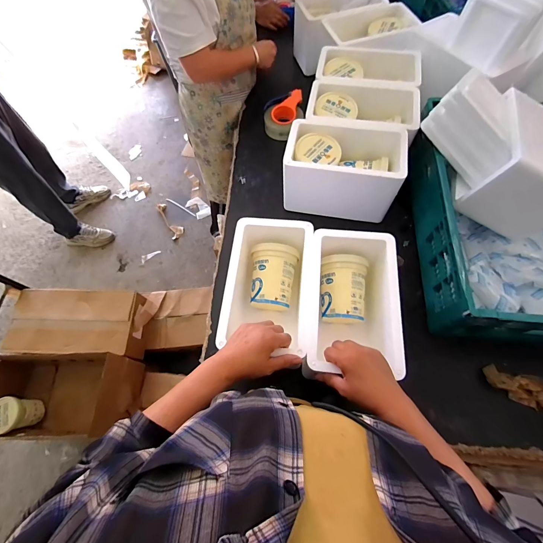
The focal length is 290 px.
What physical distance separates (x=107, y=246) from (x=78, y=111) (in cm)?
116.1

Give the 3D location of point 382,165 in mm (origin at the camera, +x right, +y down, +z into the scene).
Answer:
(282, -272, 744)

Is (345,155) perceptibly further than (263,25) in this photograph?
No

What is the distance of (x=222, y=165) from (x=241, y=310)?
0.70 meters

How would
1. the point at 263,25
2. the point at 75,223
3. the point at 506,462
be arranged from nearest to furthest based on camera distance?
the point at 506,462, the point at 263,25, the point at 75,223

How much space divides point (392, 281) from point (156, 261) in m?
1.45

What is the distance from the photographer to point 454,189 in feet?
2.32

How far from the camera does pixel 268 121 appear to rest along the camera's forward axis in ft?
3.12

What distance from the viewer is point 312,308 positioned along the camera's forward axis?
543 millimetres

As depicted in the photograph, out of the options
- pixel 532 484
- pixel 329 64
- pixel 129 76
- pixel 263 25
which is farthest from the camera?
pixel 129 76

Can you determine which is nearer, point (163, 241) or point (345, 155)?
point (345, 155)

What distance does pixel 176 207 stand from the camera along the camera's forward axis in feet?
5.90

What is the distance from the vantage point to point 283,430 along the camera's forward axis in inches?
11.22

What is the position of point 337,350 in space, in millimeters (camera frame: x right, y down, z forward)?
(112, 134, 497)

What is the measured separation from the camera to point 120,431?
14.85 inches

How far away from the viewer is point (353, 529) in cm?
21.6

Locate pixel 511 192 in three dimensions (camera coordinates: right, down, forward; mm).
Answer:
(581, -192, 715)

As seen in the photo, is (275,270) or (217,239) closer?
(275,270)

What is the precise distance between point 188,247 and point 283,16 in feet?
3.87

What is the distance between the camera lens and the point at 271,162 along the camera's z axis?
910mm

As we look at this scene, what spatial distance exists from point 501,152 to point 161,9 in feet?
2.86

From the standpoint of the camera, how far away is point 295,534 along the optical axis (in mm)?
203

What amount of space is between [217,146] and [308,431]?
105.6 cm
